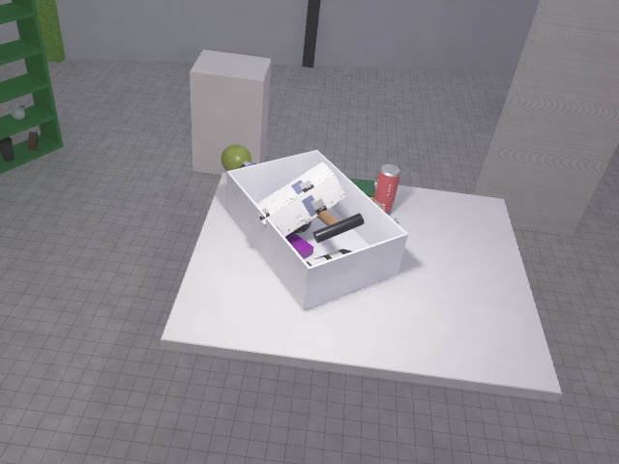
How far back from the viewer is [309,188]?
50.53 inches

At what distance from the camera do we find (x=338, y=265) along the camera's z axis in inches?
47.59

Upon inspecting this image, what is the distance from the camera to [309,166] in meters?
1.53

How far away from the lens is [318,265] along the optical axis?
1.17 metres

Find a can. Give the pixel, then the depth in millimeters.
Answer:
[387, 188], 1458 millimeters

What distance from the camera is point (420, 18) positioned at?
3901 millimetres

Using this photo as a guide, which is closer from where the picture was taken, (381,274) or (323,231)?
(323,231)

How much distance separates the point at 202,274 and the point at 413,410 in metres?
0.99

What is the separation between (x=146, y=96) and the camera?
11.179 feet

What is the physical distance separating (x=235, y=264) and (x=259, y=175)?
10.12 inches

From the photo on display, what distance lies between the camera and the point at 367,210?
1385 mm

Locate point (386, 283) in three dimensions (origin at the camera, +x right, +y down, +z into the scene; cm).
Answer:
(17.6, 11.8, 132.4)

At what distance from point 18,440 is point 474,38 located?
3.67 m

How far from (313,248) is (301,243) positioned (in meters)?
0.04

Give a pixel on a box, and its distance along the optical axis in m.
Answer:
(302, 199), 1.283 m

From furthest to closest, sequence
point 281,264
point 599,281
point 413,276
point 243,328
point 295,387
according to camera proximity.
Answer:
point 599,281
point 295,387
point 413,276
point 281,264
point 243,328

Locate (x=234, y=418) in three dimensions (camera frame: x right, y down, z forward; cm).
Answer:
(-23.6, 58.7, 182.7)

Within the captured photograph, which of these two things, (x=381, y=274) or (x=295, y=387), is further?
(x=295, y=387)

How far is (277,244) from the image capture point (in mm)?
1260
